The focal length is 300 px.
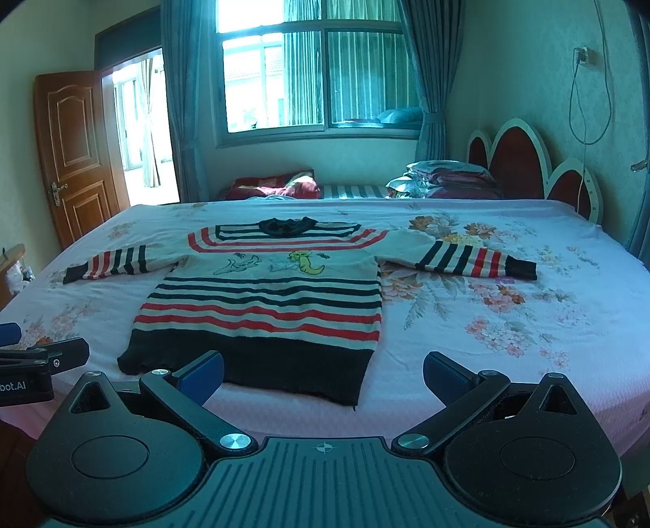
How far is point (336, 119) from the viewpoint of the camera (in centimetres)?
218.2

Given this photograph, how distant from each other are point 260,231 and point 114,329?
0.456m

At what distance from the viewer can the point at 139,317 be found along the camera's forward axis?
1.528 ft

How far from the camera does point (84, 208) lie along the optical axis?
194.3 centimetres

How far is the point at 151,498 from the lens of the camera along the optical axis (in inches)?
1.40

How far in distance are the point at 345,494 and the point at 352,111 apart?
99.42 inches

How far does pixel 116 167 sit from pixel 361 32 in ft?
8.208

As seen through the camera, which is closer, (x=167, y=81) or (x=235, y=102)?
(x=167, y=81)

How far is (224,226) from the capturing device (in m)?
0.815

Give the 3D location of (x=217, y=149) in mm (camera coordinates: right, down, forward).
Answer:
(-861, -1055, 2168)

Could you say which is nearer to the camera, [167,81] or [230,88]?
[167,81]

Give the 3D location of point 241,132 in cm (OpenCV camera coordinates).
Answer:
(-66.9, -119.1, 216.5)

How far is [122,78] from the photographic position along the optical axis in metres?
2.920

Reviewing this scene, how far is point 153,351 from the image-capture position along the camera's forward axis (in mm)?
399

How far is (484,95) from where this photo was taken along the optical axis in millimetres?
1752

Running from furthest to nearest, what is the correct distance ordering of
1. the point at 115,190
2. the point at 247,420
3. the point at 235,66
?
1. the point at 115,190
2. the point at 235,66
3. the point at 247,420

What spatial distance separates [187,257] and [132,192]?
3.778 m

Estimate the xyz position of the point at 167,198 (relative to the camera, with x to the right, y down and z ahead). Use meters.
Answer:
(-1.911, -1.005, 3.242)

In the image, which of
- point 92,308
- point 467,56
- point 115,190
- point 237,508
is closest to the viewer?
point 237,508

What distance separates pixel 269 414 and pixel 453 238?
2.052ft

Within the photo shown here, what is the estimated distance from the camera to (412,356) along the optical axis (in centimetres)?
39.9

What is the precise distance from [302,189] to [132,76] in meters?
3.706

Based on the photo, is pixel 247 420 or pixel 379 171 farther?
pixel 379 171
